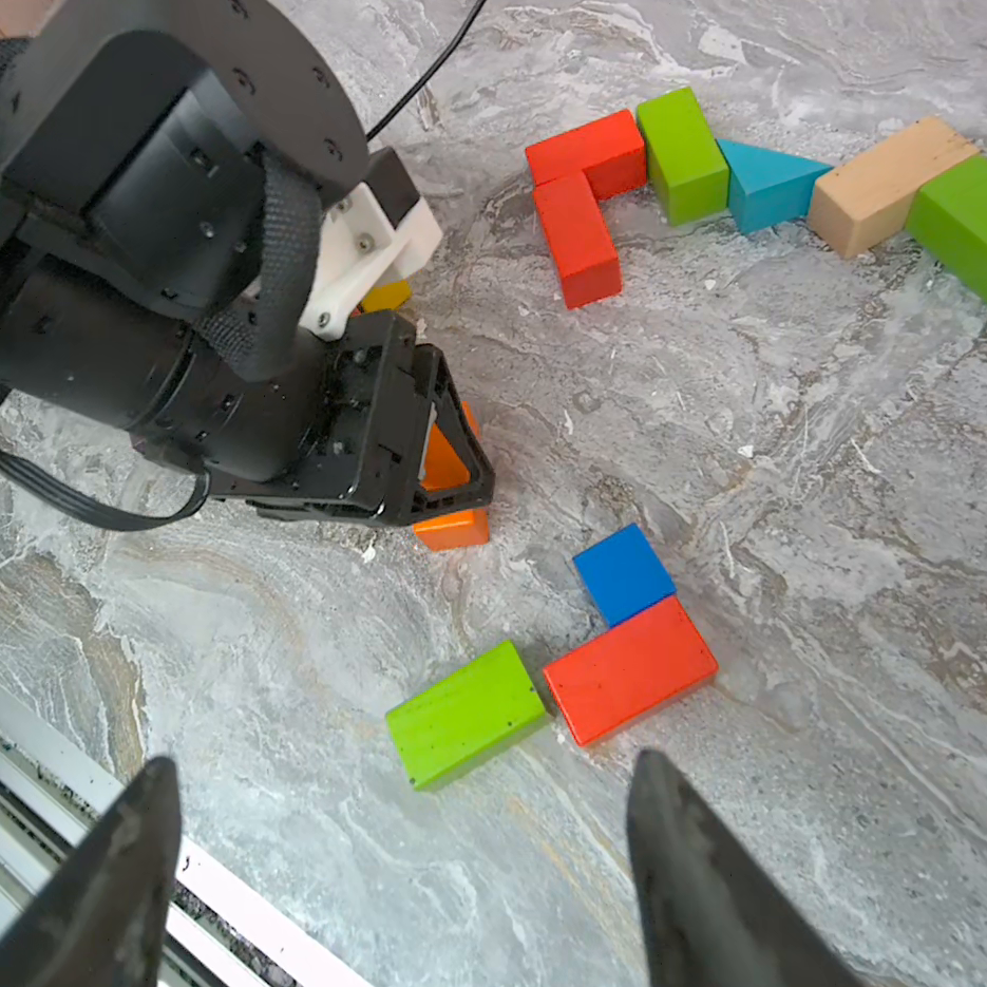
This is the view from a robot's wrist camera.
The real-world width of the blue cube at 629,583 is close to 0.03 m.
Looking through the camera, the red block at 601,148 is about 0.38 m away.
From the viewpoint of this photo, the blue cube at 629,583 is 0.28 m away.
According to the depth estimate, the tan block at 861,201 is 0.32 m from the camera.
